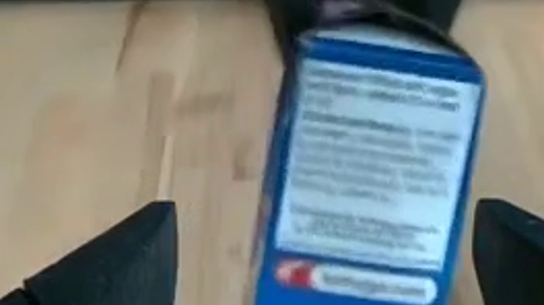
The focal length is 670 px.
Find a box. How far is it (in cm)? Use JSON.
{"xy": [359, 215], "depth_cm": 14.1}
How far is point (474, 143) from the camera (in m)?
0.141
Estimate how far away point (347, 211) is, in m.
0.141
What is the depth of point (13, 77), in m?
0.484
